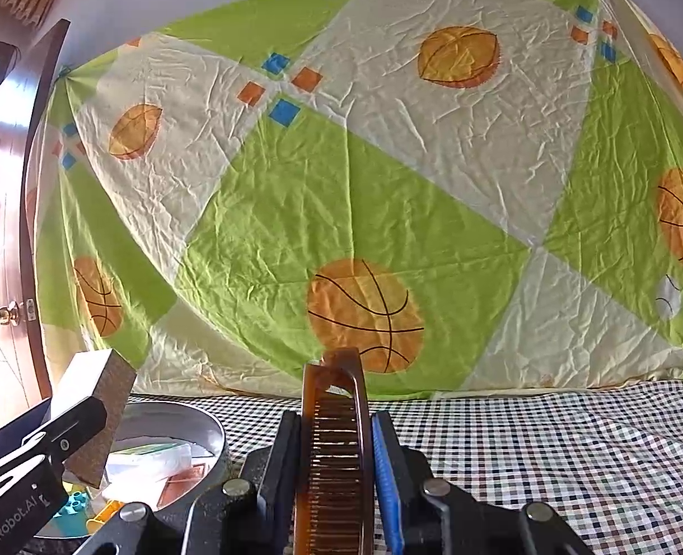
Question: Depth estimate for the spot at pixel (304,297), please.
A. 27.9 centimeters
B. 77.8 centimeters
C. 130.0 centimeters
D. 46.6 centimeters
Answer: D. 46.6 centimeters

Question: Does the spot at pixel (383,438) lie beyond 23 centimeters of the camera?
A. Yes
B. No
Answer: B. No

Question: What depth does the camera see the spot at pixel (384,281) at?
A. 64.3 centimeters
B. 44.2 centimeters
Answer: B. 44.2 centimeters

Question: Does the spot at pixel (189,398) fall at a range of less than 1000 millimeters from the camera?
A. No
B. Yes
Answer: B. Yes

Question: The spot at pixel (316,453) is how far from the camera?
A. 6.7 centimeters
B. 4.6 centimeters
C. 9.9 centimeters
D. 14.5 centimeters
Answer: C. 9.9 centimeters

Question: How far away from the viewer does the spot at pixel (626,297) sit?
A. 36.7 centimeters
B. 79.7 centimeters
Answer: A. 36.7 centimeters

